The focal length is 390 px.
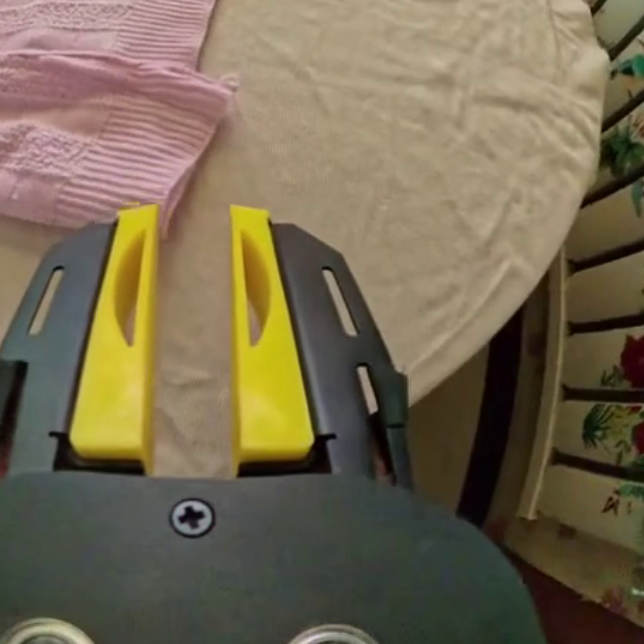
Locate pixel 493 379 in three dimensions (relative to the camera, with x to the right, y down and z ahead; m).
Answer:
(0.470, 0.170, 1.073)

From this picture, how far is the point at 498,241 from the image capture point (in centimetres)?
25.0

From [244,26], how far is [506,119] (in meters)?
0.204

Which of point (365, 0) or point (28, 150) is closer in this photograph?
point (28, 150)

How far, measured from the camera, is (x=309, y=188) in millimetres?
221

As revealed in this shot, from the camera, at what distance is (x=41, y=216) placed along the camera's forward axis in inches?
6.96

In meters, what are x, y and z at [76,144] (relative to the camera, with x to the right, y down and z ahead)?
(-0.140, -0.101, 0.181)

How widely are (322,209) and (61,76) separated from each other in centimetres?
18.9

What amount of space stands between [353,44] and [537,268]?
0.649ft

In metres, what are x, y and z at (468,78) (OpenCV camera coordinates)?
(0.122, -0.167, 0.256)

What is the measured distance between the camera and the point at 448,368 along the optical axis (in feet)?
0.777

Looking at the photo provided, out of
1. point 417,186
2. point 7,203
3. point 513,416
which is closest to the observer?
point 7,203

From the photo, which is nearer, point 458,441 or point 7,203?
point 7,203

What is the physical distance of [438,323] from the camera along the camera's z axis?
23.6 cm

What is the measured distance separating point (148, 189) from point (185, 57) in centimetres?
9.8

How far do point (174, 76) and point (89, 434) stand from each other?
221 mm

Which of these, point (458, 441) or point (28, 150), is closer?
point (28, 150)

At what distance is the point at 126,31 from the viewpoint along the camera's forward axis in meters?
0.188

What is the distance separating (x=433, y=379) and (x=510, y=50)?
0.267m

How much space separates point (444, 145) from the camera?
245mm

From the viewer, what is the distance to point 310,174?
0.728ft

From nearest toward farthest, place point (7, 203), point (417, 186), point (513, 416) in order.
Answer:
point (7, 203), point (417, 186), point (513, 416)

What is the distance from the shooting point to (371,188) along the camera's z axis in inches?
9.06
